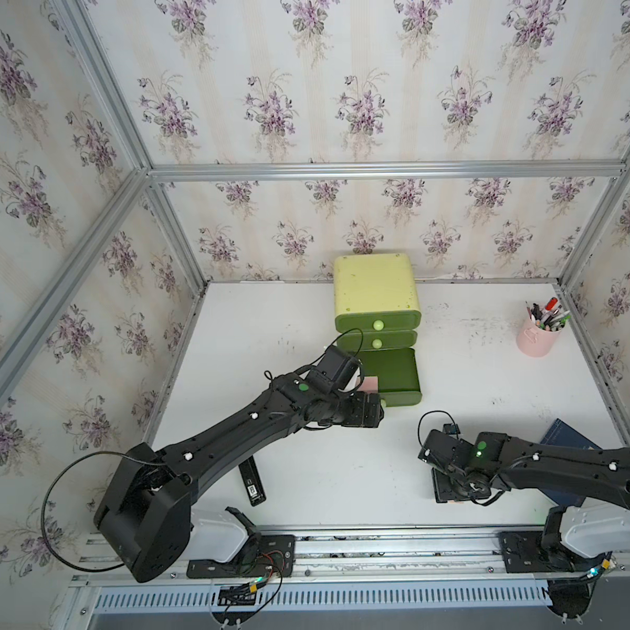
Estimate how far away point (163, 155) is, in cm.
94.0
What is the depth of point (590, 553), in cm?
60.9
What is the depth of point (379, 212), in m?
1.087
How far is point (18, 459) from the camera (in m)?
0.631
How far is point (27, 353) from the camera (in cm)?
59.8
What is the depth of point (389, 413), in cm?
93.3
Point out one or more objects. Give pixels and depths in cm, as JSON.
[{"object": "pens in cup", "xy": [551, 316], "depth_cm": 101.2}]
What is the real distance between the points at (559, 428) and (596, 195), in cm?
63.0
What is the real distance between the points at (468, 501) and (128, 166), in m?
1.051
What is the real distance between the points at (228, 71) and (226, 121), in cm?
10.6
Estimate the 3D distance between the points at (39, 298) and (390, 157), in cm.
78.9
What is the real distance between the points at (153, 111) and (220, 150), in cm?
15.4
